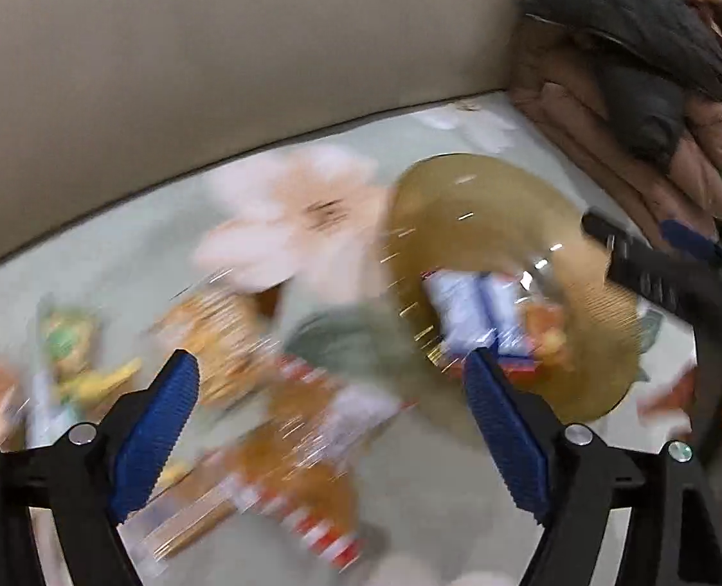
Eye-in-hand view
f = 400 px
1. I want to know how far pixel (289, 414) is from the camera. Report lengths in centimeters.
23.5
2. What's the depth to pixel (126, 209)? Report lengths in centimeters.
29.3
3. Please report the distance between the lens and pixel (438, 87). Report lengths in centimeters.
50.6
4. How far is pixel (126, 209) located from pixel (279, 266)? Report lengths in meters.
0.143
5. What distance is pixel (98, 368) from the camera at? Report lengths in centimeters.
23.2
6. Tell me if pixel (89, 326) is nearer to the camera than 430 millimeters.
Yep.
